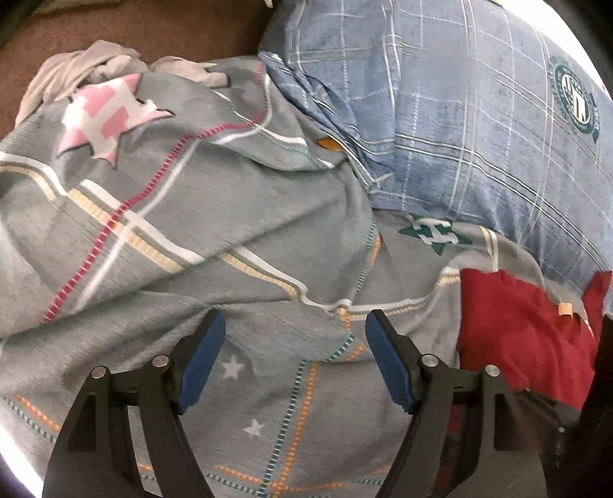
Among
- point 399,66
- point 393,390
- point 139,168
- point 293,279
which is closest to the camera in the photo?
point 393,390

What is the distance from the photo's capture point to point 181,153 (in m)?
0.14

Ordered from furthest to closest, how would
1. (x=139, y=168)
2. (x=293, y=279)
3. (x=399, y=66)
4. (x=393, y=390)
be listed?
1. (x=399, y=66)
2. (x=293, y=279)
3. (x=139, y=168)
4. (x=393, y=390)

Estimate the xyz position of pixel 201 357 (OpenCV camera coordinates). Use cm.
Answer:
(-3.7, 4.1, 8.0)

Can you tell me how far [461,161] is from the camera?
23.4cm

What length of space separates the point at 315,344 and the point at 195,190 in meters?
0.12

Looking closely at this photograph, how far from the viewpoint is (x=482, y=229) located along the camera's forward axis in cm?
23.7

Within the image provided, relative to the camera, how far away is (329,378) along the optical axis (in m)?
0.15

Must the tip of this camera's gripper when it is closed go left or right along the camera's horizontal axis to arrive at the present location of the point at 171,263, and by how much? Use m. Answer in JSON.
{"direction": "left", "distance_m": 0.063}

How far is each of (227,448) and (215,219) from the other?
14.5cm

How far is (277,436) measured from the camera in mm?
120

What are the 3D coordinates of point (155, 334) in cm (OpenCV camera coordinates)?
(-6.9, 4.1, 9.7)

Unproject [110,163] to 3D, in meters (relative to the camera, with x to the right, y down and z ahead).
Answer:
(-0.116, -0.055, 0.106)

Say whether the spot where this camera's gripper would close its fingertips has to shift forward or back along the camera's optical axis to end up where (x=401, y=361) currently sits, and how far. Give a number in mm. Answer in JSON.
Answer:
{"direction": "back", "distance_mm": 59}

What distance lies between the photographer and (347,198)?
252 mm

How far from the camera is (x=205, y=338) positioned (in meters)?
0.09

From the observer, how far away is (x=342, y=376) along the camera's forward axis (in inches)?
5.99

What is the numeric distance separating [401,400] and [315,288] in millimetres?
129

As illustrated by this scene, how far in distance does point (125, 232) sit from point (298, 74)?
0.935 feet

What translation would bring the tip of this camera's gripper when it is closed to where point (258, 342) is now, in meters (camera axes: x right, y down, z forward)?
(-0.022, 0.019, 0.001)

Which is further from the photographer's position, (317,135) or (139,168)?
(317,135)

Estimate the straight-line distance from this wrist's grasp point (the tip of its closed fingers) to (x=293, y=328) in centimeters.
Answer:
1.9

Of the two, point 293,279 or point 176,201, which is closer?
point 176,201

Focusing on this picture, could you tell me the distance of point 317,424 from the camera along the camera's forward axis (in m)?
0.13

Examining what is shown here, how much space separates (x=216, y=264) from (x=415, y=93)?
0.32 metres

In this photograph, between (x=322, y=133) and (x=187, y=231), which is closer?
(x=187, y=231)

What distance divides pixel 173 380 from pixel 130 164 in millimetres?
127
